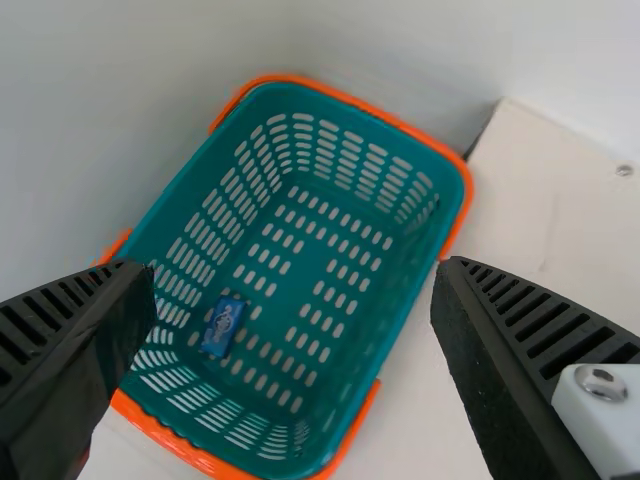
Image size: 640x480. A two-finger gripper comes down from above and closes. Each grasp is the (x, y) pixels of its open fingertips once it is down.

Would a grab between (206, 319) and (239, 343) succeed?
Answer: Yes

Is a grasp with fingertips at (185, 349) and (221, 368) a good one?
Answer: No

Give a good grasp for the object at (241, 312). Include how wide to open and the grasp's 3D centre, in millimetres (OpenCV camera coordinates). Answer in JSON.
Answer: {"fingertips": [[208, 315], [241, 335]], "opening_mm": 55, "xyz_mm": [-130, 125, 533]}

